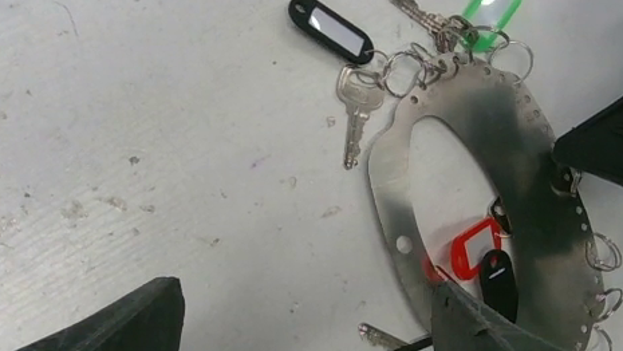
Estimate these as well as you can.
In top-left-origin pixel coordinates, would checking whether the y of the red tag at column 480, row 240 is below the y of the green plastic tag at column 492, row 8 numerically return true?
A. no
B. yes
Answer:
A.
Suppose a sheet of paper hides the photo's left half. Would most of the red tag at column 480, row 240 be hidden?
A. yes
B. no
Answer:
B.
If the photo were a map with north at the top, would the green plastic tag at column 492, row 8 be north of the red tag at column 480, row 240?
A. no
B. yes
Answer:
B.
